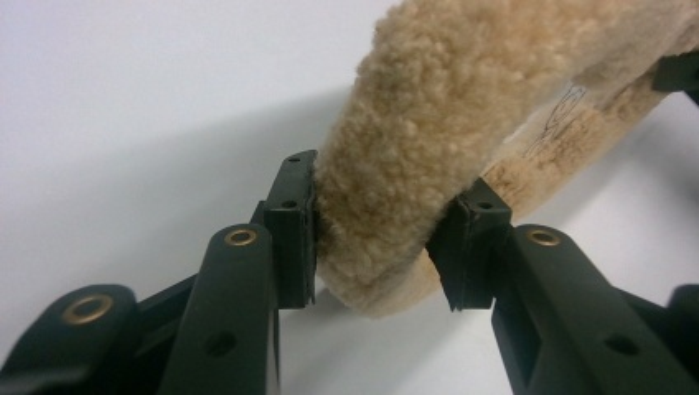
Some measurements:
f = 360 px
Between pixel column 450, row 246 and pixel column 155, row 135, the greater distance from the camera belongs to pixel column 155, row 135.
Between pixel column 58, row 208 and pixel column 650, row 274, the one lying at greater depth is pixel column 650, row 274.
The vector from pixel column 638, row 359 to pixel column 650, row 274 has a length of 251 mm.
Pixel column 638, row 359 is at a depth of 49 mm.
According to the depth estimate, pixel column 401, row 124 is 78 mm from the camera.
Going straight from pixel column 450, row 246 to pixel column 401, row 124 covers 32 mm.
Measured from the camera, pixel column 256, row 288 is 63 mm away.
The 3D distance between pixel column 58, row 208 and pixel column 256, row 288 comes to 104 mm.
